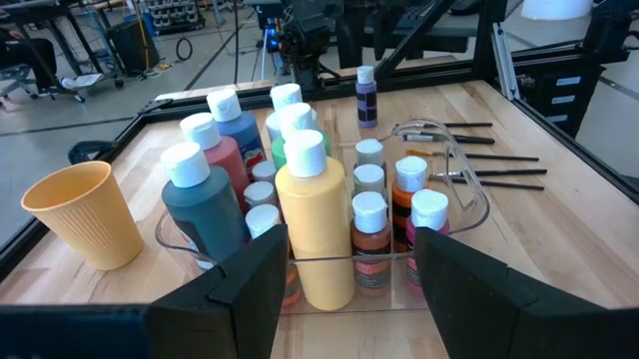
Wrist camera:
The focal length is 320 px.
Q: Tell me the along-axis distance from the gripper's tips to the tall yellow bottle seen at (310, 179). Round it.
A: Roughly 11 centimetres.
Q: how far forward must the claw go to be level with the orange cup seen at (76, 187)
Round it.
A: Roughly 23 centimetres.
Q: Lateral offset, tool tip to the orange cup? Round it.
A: 28 centimetres to the left.
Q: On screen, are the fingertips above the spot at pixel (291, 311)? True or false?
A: True.
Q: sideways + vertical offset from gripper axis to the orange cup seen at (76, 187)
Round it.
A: 28 centimetres to the left, 7 centimetres down.
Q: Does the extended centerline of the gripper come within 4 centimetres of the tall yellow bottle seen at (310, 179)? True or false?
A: True.
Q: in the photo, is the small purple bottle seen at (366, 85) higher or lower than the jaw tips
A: Higher.
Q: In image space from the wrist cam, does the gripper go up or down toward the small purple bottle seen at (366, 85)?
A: Up.
